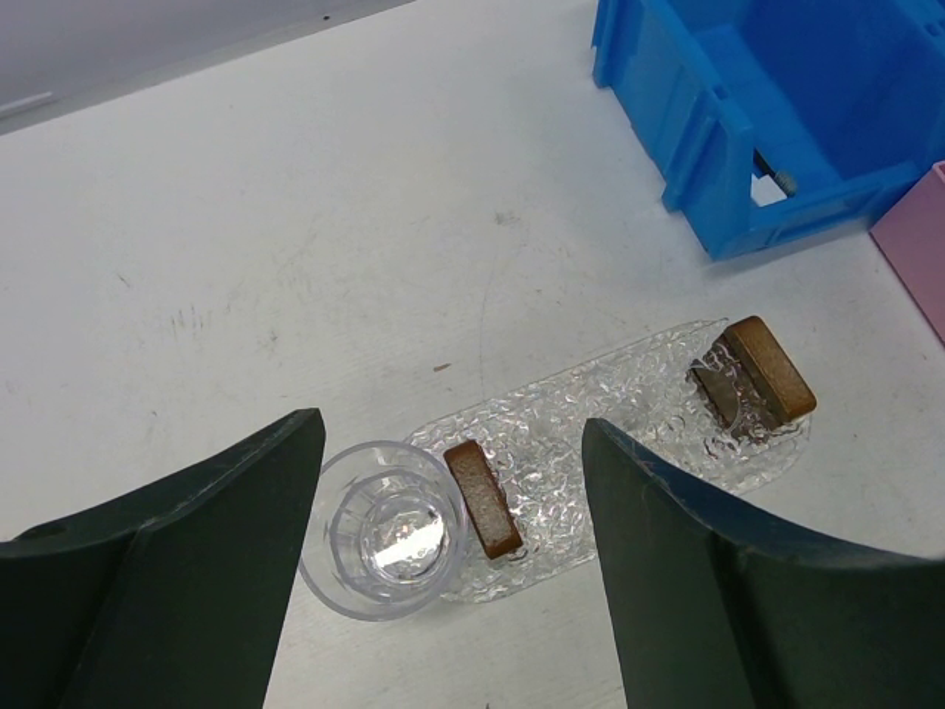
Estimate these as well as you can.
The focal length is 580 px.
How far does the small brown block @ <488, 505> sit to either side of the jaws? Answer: right: 13 mm
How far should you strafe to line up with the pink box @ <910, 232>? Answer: right: 300 mm
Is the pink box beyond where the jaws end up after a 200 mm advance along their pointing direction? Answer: yes
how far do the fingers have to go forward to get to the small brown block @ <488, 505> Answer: 44 mm
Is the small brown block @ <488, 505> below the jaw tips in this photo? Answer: yes
